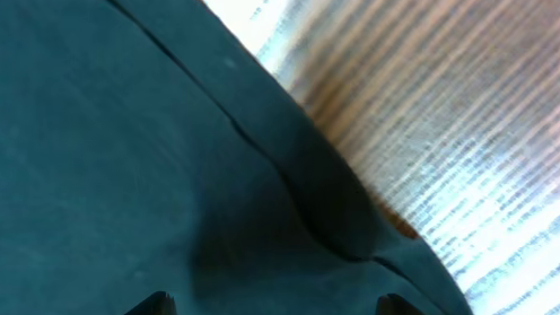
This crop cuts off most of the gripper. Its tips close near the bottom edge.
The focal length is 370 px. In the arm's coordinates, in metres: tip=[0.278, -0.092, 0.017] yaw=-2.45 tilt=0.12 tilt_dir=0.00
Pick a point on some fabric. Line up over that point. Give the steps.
Fabric: at (131, 173)
Going straight down, the gripper lands at: (281, 259)
Error right in the picture ≈ -0.048 m
Error up in the picture ≈ 0.027 m
Picture right, in the arm's axes = (cos(yaw), sin(yaw)) = (cos(-2.45), sin(-2.45)) = (-0.770, -0.638)
Picture up, in the arm's axes = (-sin(yaw), cos(yaw)) = (0.638, -0.770)
Move = error right × picture right + error up × picture up = -0.048 × (-0.770, -0.638) + 0.027 × (0.638, -0.770) = (0.054, 0.010) m
New position = tip + move = (0.278, -0.092) + (0.054, 0.010) = (0.332, -0.082) m
Length of the move = √(0.054² + 0.010²) = 0.055 m
Lined up already (within 0.02 m)? 0.055 ≥ 0.02, so no
